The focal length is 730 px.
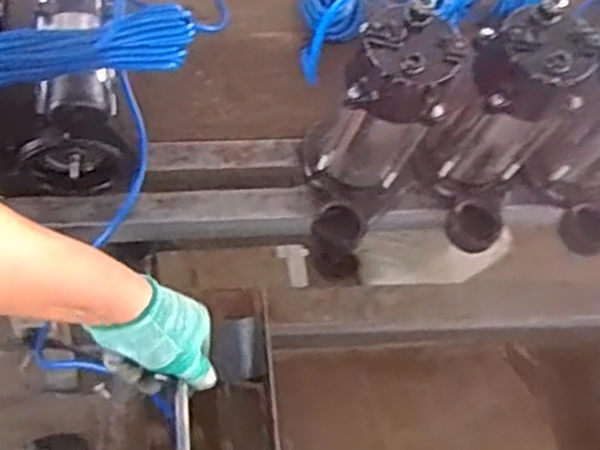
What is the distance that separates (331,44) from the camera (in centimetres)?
88.2

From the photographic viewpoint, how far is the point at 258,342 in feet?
2.392

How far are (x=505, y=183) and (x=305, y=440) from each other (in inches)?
14.13

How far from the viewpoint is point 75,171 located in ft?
2.318

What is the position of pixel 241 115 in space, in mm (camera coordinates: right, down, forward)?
(-70, -128, 839)

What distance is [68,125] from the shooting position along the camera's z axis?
0.665 m

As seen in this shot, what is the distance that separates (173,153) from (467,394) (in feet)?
1.440

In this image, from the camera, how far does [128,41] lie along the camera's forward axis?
26.72 inches

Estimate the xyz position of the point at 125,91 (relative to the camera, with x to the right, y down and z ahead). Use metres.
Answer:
(-0.188, -0.143, 0.760)

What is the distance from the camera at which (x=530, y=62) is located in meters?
0.656

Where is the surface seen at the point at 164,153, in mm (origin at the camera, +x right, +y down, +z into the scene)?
(-151, -80, 793)

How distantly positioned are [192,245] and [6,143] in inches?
30.32

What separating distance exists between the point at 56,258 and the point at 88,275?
1.23 inches

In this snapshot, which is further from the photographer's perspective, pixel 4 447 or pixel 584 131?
pixel 4 447

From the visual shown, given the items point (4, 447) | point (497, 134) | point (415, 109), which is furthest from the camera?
point (4, 447)

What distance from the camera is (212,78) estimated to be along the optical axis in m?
0.851

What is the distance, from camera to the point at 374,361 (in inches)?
35.30

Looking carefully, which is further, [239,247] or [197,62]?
[239,247]

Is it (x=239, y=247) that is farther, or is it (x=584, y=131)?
(x=239, y=247)

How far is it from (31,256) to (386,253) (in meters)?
1.116

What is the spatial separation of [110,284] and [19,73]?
257 millimetres

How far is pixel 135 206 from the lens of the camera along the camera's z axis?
76.3 cm

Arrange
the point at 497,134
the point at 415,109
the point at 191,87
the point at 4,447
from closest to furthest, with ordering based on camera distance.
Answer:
the point at 415,109
the point at 497,134
the point at 191,87
the point at 4,447
